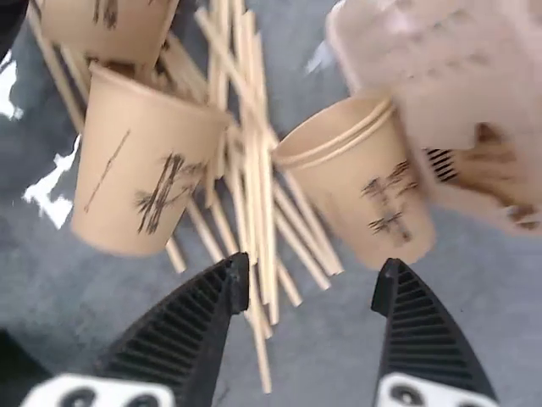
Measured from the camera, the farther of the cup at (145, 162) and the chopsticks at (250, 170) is the chopsticks.
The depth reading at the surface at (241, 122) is 0.255 metres.
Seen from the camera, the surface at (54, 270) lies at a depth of 0.256 metres.
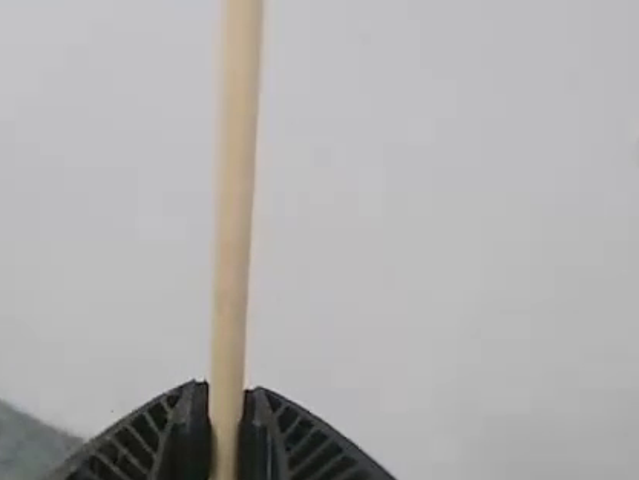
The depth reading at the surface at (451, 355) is 0.386 metres.
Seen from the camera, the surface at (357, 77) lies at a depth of 0.341 metres.
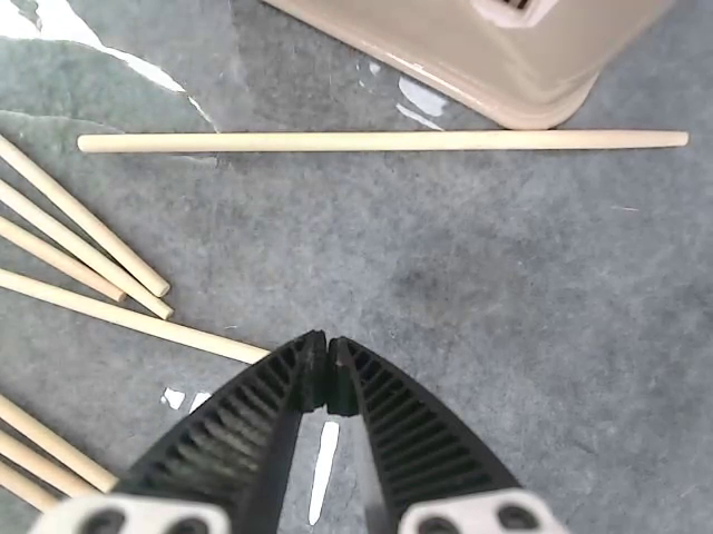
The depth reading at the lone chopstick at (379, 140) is 0.165 metres.
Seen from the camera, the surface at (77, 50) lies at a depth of 0.178 metres.
